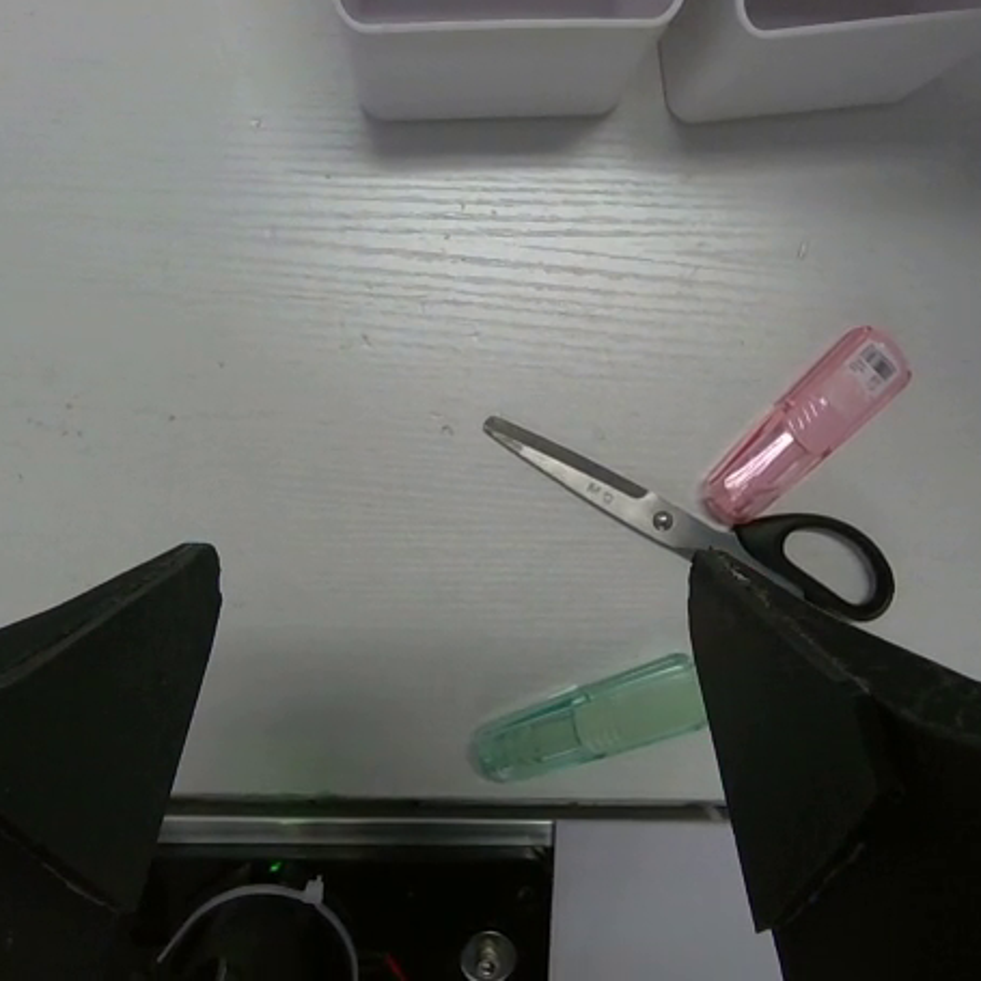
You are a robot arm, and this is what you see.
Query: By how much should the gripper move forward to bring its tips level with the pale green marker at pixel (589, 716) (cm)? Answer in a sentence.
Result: The approach-axis offset between the TCP and the pale green marker at pixel (589, 716) is 4.0 cm.
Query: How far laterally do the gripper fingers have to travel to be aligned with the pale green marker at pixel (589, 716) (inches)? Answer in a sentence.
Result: Measured left/right from the fingertips, the pale green marker at pixel (589, 716) sits 1.7 in to the right.
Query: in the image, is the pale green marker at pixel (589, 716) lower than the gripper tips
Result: Yes.
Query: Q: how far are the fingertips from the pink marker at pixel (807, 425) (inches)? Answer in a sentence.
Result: The distance from the fingertips to the pink marker at pixel (807, 425) is 7.5 in.
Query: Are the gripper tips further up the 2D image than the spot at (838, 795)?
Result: Yes.
